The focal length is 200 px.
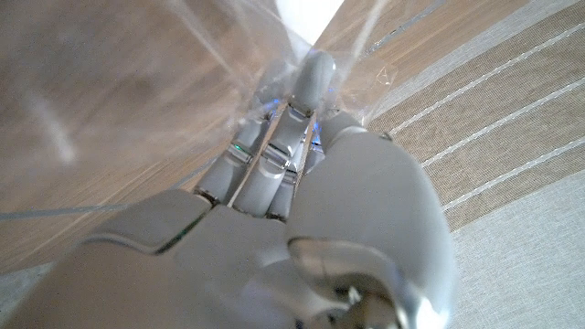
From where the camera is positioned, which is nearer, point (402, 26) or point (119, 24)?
point (119, 24)

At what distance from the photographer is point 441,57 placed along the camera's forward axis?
522 millimetres

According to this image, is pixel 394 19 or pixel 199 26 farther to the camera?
pixel 394 19

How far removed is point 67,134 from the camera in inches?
6.82

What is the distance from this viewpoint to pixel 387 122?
0.546 m

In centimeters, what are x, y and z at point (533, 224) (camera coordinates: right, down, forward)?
(53.6, 11.0, 46.0)

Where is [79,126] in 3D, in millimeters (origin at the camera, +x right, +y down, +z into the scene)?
(-184, -35, 173)

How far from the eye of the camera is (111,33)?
0.128m

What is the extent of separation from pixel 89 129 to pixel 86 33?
0.301 ft

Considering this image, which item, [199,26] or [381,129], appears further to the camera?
[381,129]

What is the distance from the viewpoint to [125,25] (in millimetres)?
128

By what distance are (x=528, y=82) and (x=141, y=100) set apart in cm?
76.2

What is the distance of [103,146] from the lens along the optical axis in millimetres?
206

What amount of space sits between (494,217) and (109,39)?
2.307 feet

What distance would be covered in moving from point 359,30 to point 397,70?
243 mm

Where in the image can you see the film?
[210, 37]

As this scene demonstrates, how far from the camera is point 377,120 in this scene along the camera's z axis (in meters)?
0.551

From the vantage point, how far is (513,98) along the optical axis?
0.485 meters
